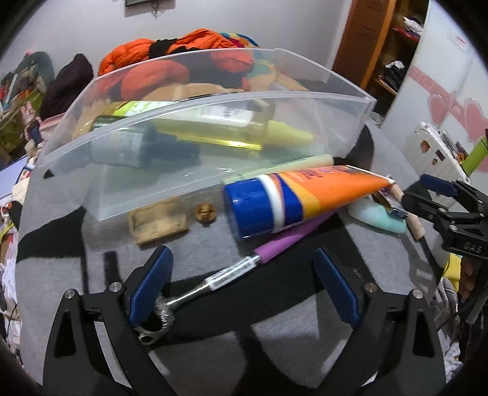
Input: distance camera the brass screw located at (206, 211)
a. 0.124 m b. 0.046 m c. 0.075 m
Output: a
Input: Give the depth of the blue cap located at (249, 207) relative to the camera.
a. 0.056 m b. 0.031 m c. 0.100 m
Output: c
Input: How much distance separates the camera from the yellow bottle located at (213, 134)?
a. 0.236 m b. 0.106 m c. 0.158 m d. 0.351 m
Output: b
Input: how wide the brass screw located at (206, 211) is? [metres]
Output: 0.014 m.
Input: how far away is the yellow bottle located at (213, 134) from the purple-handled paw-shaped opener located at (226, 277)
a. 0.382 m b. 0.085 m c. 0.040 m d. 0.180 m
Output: b
